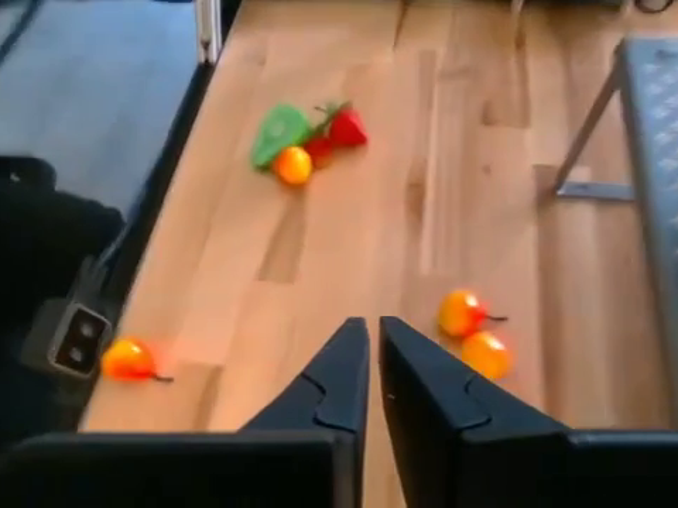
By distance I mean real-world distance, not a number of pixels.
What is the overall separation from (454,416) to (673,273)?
0.590 feet

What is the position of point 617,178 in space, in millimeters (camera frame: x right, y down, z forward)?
(227, -61, 372)

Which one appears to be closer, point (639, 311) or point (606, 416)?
point (606, 416)

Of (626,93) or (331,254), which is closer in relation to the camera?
(626,93)

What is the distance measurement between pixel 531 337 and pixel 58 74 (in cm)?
206.0

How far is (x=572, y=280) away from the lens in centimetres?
33.7

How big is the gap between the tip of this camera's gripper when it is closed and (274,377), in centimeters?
23.4

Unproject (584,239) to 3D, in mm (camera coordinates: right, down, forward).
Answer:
(188, -11, 351)

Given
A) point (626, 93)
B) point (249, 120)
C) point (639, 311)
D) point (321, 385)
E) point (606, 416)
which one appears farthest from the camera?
point (249, 120)

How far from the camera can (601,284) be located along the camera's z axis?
0.333 meters

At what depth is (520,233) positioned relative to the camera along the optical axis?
35.9 centimetres

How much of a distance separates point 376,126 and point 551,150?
0.154m

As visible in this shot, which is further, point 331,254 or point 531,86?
point 531,86

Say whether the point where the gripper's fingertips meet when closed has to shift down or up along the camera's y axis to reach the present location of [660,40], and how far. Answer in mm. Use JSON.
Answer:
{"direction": "up", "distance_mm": 137}

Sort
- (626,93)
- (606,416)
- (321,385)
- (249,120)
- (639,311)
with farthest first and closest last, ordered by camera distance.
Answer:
(249,120), (639,311), (606,416), (626,93), (321,385)

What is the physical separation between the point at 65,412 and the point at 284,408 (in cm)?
35.2

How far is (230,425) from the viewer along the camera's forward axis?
1.026ft

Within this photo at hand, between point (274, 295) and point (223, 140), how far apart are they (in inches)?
6.74

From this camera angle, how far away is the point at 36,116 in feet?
5.491

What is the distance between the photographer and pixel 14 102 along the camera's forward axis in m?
1.732

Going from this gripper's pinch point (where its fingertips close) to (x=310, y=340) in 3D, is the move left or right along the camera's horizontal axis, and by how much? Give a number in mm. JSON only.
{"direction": "left", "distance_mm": 31}

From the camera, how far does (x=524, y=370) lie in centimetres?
31.1

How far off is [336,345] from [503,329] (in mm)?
268

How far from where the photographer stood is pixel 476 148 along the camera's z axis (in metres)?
0.400

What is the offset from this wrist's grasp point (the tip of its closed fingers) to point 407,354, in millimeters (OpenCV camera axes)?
(3, 0, -26)

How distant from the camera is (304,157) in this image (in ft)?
1.265

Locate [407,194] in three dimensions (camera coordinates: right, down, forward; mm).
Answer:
(57, -50, 386)
